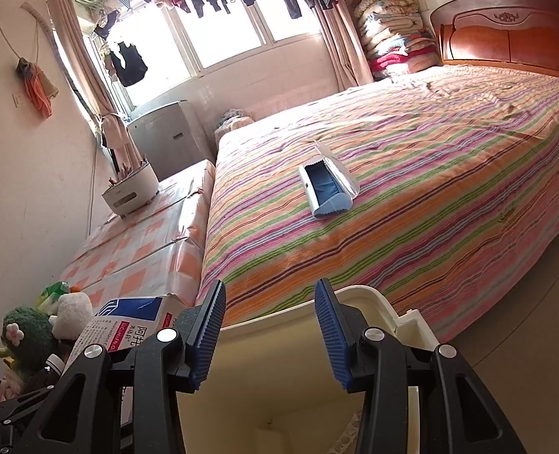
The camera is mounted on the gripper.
pixel [49, 223] vs pixel [284, 61] farther - Pixel [284, 61]
pixel [398, 329] depth value - 16.5 centimeters
depth at pixel [312, 225] - 32.4 centimeters
pixel [482, 220] depth from viewpoint - 30.2 centimeters
pixel [329, 312] z distance from camera - 9.3 centimeters
pixel [275, 49] depth estimate - 221.7 centimeters
pixel [312, 225] to pixel [329, 312] dist - 23.5 centimeters
